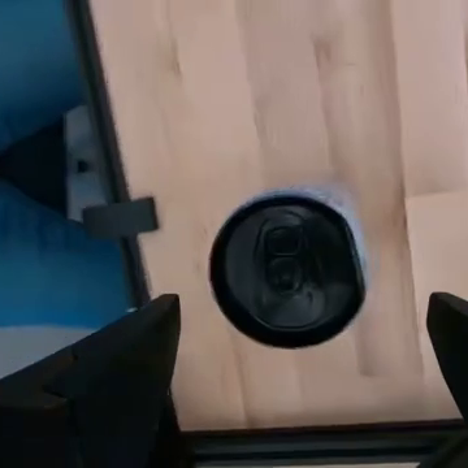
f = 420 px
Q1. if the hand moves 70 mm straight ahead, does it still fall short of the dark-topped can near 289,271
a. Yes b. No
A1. b. No

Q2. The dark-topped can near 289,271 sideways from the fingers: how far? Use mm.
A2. Left: 4 mm.

